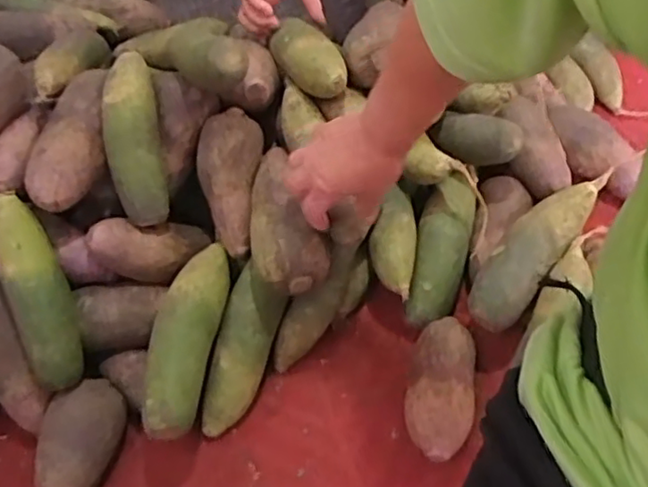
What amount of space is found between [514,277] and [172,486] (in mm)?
399

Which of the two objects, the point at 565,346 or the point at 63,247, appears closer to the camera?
the point at 565,346

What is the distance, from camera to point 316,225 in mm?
603

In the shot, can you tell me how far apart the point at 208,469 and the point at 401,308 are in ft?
0.86

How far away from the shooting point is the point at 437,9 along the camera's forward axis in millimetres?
283

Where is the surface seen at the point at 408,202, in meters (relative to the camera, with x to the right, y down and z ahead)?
(0.096, -0.046, 0.727)

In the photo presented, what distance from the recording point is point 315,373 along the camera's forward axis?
0.70 metres

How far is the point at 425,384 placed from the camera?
63.1 cm

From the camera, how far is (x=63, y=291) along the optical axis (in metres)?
0.63

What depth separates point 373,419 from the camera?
0.67 metres

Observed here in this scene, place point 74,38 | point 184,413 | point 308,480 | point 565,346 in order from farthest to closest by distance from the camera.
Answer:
point 74,38, point 308,480, point 184,413, point 565,346

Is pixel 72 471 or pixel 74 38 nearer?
pixel 72 471

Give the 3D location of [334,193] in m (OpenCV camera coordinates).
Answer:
(0.009, -0.043, 0.557)

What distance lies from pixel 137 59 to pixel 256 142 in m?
0.15

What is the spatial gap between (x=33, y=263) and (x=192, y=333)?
0.546 ft

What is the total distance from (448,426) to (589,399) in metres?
0.32

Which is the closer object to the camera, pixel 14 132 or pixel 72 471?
pixel 72 471

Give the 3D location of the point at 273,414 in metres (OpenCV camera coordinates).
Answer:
(-0.053, 0.180, 0.683)

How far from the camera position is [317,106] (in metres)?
0.70

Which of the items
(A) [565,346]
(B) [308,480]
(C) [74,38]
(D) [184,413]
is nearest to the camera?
(A) [565,346]

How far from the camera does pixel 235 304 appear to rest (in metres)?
0.66

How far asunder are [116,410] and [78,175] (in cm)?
23.8

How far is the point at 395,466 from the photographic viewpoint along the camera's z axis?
646 millimetres
